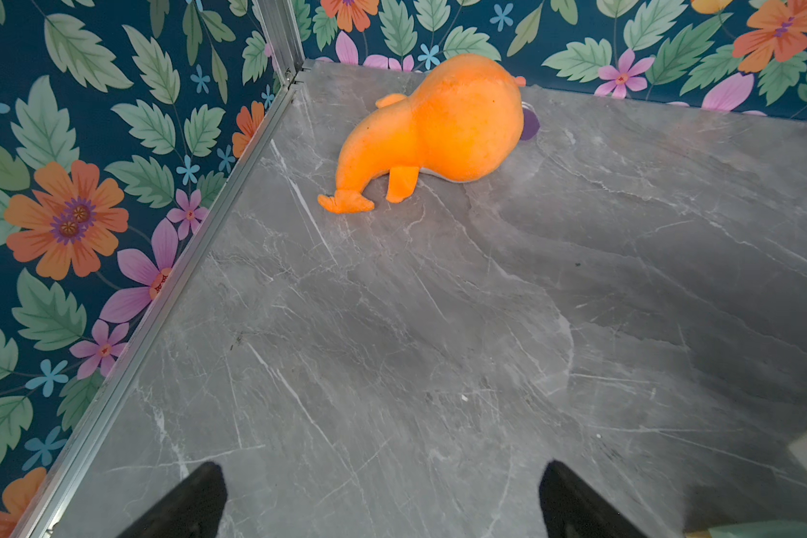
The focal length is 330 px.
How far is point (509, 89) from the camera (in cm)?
30.9
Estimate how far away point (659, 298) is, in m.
0.31
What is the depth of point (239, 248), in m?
0.36
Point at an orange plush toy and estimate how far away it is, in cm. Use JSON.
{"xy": [446, 132], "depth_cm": 31.5}
